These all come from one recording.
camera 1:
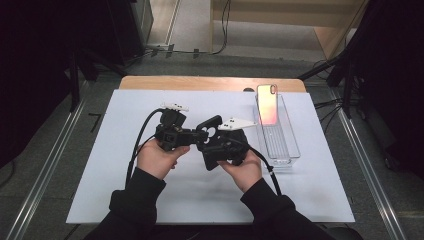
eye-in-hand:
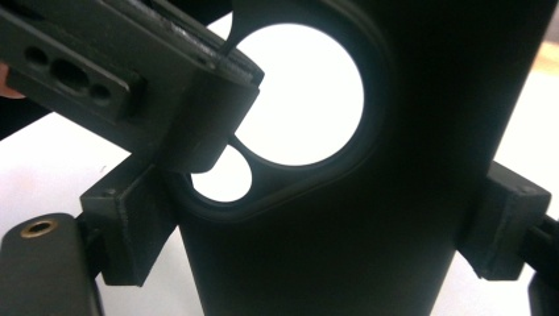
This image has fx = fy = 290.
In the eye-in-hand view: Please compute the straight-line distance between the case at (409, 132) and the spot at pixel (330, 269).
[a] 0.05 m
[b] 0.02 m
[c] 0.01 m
a
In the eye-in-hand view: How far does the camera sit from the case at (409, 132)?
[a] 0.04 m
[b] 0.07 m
b
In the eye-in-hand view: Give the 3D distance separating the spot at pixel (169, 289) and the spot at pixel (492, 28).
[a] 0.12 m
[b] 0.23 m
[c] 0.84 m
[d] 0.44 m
b
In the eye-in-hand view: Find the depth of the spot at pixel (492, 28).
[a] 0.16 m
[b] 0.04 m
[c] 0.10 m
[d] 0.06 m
d
